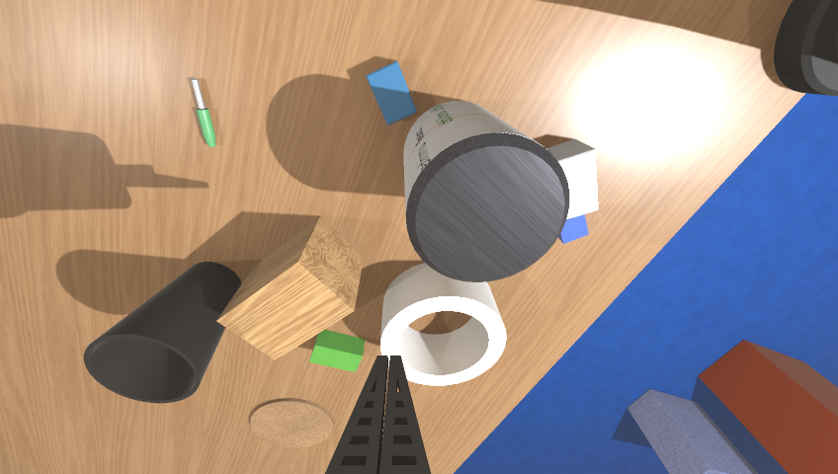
The distance from the fingertips to the block at <391, 93> is 6in.
Going by the hand-eye camera, the hand must shift toward the can up.
With the gripper as reference, the cube at <573, 229> sits to the right.
The off-center distance of the plug from the gripper centerline is 5in to the left.
The estimated depth of the block at <578, 175> from the camera is 9in.
The block at <295, 290> is positioned to the gripper's left.
The cup is located 7in from the end effector's fingertips.
The jaws are nearer to one of point <34, 114> and the roll of tape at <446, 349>, namely the roll of tape.
